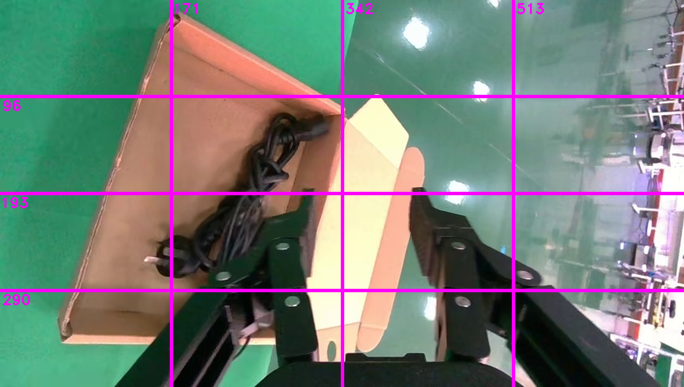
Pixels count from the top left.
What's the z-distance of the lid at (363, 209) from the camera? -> 0.46 m
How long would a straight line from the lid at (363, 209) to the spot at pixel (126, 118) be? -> 0.28 m
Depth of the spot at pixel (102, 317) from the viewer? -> 0.27 m
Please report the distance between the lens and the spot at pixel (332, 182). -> 0.38 m
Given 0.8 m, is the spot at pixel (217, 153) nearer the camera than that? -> Yes
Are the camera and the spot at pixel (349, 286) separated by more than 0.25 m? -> Yes
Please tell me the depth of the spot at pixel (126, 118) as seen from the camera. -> 0.28 m
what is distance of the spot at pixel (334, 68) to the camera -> 0.42 m
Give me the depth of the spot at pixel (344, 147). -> 0.42 m
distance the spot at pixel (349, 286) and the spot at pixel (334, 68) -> 0.28 m
